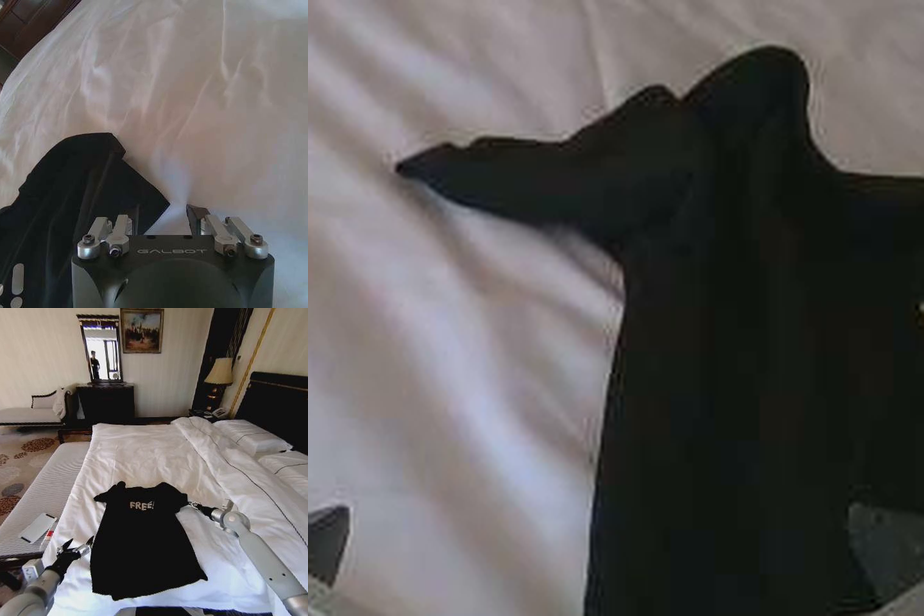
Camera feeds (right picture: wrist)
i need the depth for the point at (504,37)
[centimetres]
Around 66.0 centimetres
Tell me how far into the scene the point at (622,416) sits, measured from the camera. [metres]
Around 0.390 metres
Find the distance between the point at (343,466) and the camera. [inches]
Around 13.9 inches
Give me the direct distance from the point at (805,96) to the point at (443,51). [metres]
Around 0.209 metres
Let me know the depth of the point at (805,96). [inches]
Around 22.8 inches
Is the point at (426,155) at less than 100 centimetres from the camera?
Yes
